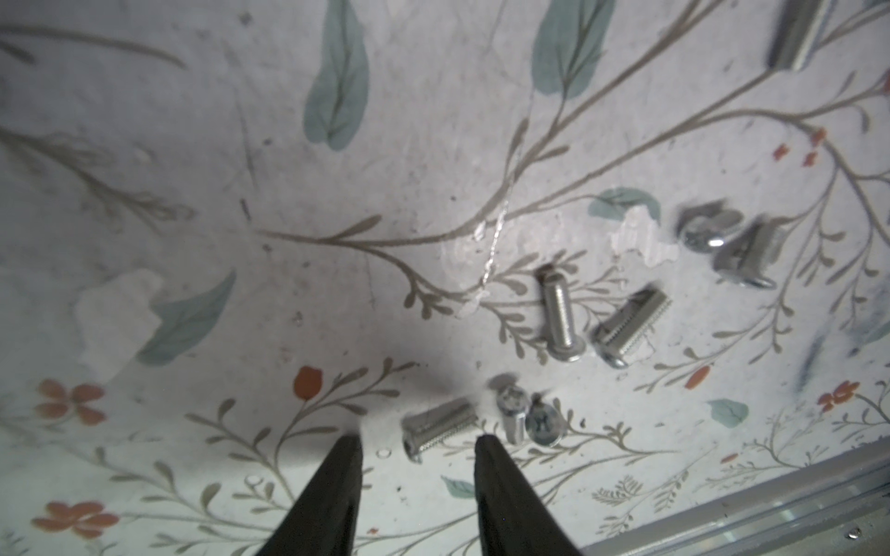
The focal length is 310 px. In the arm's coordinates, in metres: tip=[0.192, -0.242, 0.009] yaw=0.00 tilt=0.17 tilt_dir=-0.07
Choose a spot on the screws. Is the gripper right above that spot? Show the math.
Screws: at (441, 426)
Where the gripper would land: (423, 444)
Offset right in the image ≈ 0.006 m
Offset up in the image ≈ 0.005 m
Image right, in the arm's axes = (cos(yaw), sin(yaw)) = (cos(0.00), sin(0.00)) = (1.000, 0.000)
Image up, in the arm's axes = (-sin(yaw), cos(yaw)) = (0.000, 1.000)
Move = offset right × image right + offset up × image up = 0.006 × (1.000, 0.000) + 0.005 × (0.000, 1.000) = (0.006, 0.005) m
Goal = tip + move = (0.192, -0.242) + (0.006, 0.005) = (0.198, -0.237) m
Length of the move = √(0.006² + 0.005²) = 0.008 m
Lined up (within 0.02 m)? 0.008 < 0.02, so yes
